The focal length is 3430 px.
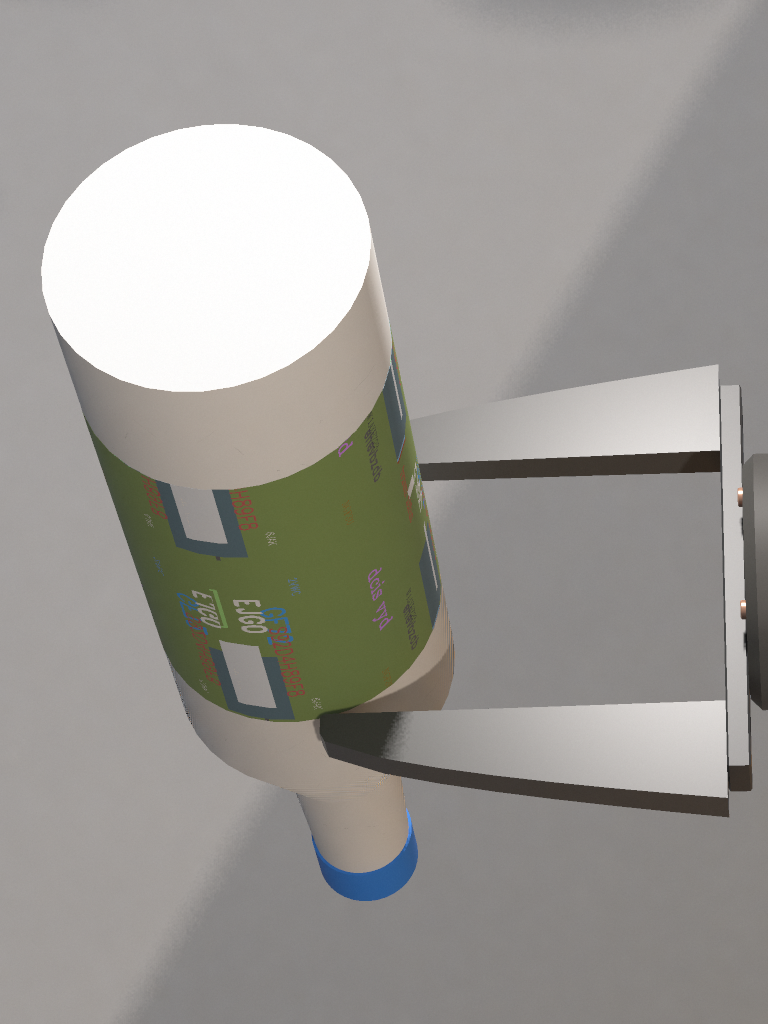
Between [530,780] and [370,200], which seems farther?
[370,200]

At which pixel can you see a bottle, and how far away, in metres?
(260, 461), 0.786 metres

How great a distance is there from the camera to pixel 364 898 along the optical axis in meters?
1.022

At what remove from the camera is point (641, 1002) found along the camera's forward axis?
206.8cm

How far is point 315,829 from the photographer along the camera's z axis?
3.263ft

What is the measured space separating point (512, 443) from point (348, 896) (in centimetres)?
17.5

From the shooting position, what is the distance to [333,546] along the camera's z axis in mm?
824

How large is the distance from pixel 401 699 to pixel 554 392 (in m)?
0.096

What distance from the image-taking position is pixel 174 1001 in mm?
2071

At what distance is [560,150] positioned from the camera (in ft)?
6.885

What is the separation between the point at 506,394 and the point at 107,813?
351mm

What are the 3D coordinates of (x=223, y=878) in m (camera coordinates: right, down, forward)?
(-0.097, 0.222, 2.075)

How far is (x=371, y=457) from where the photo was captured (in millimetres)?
812

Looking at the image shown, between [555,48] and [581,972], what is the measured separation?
22.17 inches

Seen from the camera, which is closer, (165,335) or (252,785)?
(165,335)

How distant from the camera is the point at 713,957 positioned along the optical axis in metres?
2.069

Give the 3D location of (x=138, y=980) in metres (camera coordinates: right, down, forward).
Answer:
(-0.148, 0.283, 2.072)

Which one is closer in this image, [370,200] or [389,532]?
[389,532]
